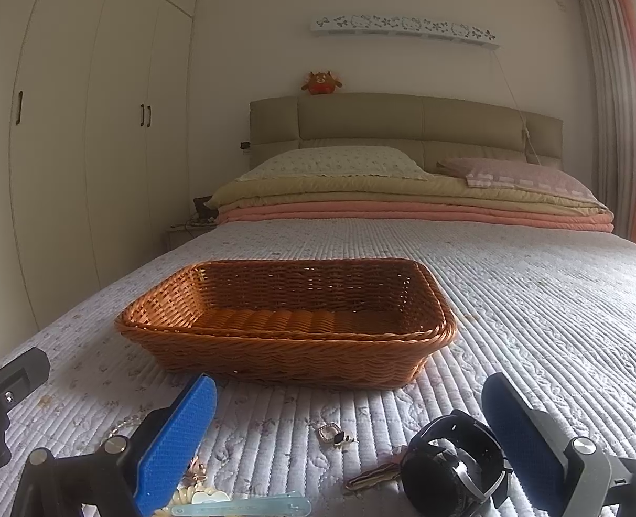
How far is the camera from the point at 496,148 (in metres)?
1.55

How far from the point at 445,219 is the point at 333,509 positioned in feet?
3.69

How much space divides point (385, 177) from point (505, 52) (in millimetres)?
1435

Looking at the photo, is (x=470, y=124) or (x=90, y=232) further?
(x=470, y=124)

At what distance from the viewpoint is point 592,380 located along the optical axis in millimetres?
202

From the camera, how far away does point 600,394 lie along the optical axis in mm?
181

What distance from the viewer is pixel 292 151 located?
129.9cm

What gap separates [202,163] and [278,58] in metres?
0.82

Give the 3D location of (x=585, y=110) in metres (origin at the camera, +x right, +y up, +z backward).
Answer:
(1.781, 1.098, -1.476)

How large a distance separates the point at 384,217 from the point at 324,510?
3.536 ft

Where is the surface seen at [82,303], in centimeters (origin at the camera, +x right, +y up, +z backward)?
(-42.0, -6.7, -45.8)

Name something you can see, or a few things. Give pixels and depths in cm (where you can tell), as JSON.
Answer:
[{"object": "empty brown wicker basket", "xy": [290, 326]}, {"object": "black watch", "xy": [453, 475], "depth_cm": 11.5}, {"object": "small ring", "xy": [335, 436]}, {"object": "pale blue hair clip", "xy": [243, 507], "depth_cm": 13.2}]

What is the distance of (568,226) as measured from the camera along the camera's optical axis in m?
1.05

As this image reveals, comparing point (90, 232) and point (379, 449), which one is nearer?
point (379, 449)

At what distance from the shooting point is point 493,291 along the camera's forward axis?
425mm

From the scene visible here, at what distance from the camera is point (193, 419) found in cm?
8.8

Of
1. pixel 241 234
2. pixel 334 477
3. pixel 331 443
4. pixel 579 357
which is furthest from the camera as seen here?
pixel 241 234

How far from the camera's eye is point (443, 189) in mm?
1111
